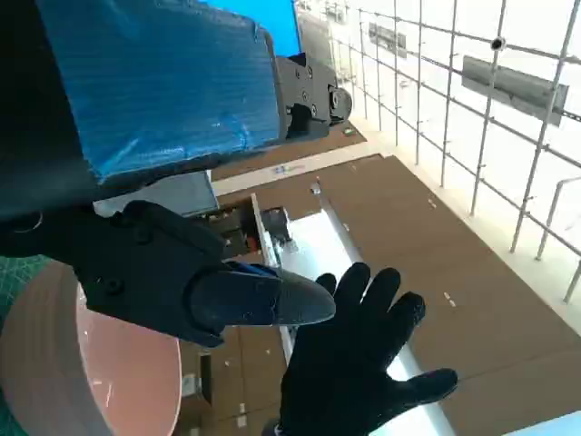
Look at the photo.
What's the depth to the spot at (576, 327) in metres? 2.32
For this image, determine the depth of the spot at (507, 85). Use metres. 2.79
how far away is the spot at (327, 153) from the camera in this shot
Use metres. 4.50
Let me know the depth of the spot at (550, 218). Use metres. 2.72
Distance from camera to the spot at (311, 164) minus distance to the spot at (554, 120): what is it in metres? 1.84
